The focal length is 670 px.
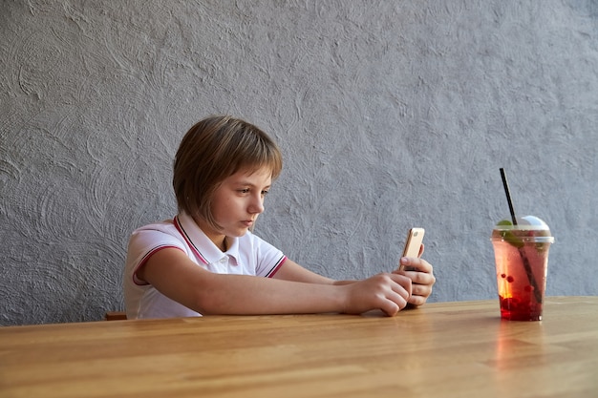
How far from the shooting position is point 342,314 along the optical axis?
1.21 meters

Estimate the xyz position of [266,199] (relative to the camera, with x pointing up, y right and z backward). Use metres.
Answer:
(0.00, -0.10, -2.11)

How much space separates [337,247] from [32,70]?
3.51ft

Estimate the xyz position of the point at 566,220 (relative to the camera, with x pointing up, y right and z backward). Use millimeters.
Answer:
(-87, 1066, -2660)

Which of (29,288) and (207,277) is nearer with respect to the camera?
(207,277)

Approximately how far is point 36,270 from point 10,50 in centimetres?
59

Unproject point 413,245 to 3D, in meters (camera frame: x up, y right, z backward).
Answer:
(-0.10, 0.24, -1.38)

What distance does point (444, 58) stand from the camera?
96.3 inches

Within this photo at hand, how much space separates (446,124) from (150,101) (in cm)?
109

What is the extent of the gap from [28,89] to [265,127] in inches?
27.5

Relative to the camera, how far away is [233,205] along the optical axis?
156cm

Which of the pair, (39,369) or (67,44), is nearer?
(39,369)

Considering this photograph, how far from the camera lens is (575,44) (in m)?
2.70

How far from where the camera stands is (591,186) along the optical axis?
2721 millimetres

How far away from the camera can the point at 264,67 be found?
211cm

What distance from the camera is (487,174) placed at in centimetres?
252

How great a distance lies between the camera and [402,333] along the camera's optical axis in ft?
3.13

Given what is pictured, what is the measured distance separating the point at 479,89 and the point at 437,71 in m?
0.20

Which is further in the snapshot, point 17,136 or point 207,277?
point 17,136

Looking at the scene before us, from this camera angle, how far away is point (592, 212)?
2717mm

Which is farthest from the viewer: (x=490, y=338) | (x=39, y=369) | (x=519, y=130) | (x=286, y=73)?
(x=519, y=130)

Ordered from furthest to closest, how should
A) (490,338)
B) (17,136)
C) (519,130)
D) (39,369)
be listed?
(519,130), (17,136), (490,338), (39,369)

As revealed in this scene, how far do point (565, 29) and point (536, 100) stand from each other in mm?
335
